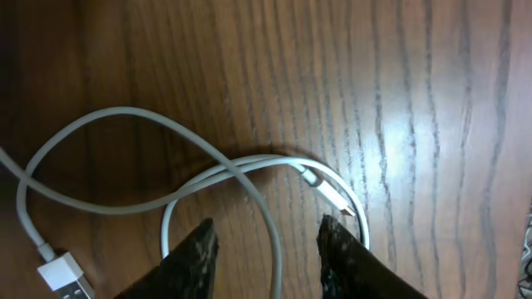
| fingertips to the broad plug near (63, 274) | 10.3 centimeters |
| TCP lateral offset to the small plug near (333, 198) | 3.3 centimeters right |
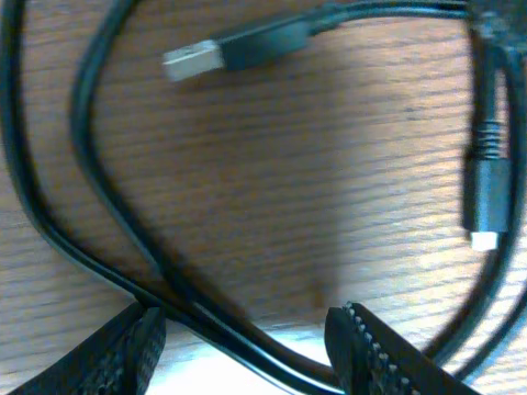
| fingertips to the small plug near (488, 209) | 7.8 centimeters |
| TCP lateral offset to the USB plug near (195, 60) | 1.2 centimeters left |
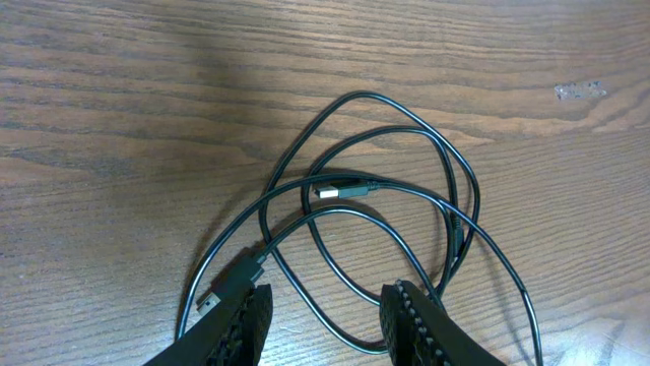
| fingertips to the silver-tipped plug near (340, 190) | 11.6 centimeters |
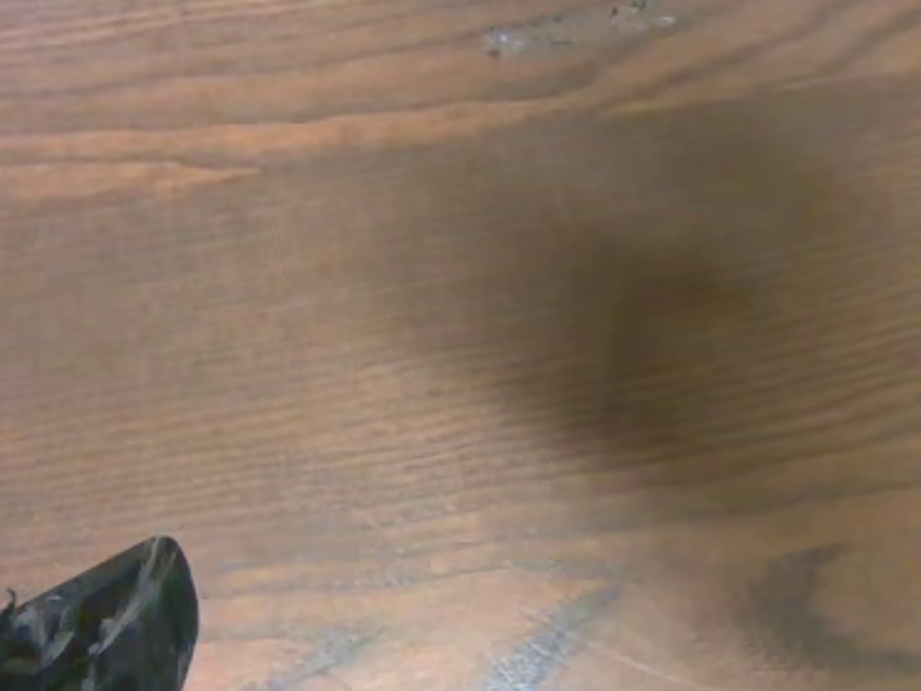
| fingertips to the pale scuff near (578, 30) | 29.7 centimeters |
